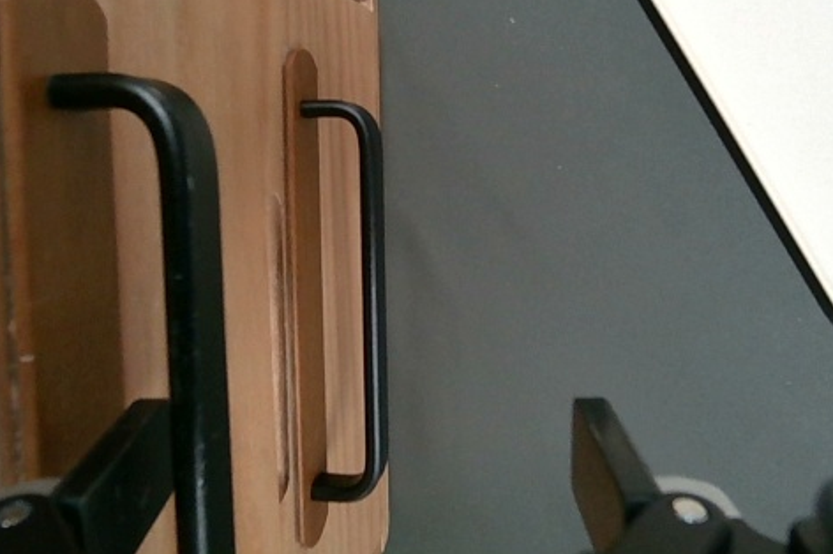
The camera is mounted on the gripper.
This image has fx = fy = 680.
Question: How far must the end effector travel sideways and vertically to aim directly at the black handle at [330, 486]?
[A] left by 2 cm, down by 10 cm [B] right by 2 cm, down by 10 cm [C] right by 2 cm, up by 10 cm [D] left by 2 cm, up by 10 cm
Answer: A

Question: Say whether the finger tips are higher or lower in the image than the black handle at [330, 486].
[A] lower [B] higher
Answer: B

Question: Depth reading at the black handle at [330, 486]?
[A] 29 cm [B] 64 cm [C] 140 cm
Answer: A

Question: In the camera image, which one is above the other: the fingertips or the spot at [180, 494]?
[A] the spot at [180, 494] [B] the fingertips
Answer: B

